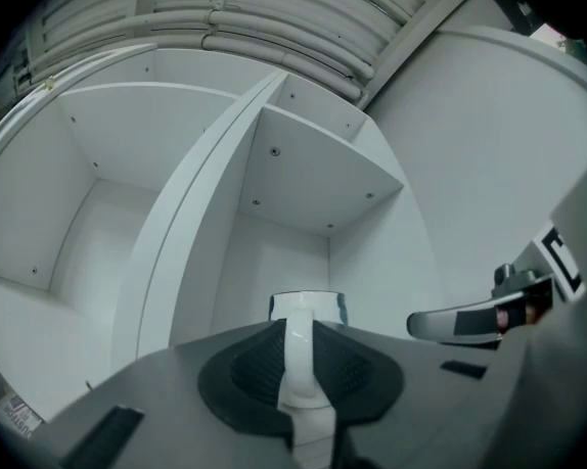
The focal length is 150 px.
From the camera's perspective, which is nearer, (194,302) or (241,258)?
(194,302)

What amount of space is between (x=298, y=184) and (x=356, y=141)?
31.2cm

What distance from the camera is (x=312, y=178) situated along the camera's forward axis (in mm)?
252

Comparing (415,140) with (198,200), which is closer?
(198,200)

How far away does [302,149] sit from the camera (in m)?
0.207

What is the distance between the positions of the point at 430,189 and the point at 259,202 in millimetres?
648

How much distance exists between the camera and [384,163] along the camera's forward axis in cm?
29.8

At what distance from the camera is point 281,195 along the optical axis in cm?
29.5

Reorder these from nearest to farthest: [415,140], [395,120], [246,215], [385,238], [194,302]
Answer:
[194,302]
[385,238]
[246,215]
[415,140]
[395,120]

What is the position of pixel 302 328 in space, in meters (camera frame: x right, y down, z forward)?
(0.006, 0.068, 0.100)

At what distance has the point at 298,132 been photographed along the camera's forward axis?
184mm

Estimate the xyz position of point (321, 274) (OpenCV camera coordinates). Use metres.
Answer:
(0.070, 0.100, 0.373)

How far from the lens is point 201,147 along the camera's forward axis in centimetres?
9.9

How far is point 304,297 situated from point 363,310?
0.672 feet

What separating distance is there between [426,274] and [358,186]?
17.8cm

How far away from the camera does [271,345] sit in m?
0.082

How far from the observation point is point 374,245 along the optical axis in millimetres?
273

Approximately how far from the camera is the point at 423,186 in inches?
20.22

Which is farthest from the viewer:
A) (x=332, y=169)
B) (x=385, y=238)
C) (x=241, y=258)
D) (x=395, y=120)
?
(x=395, y=120)

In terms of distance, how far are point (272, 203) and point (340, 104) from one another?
1.175 ft

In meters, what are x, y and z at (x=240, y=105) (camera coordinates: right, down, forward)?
(-0.059, -0.144, 0.141)

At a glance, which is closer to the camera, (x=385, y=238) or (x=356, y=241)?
(x=385, y=238)

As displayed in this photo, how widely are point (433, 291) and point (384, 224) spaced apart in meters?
0.146
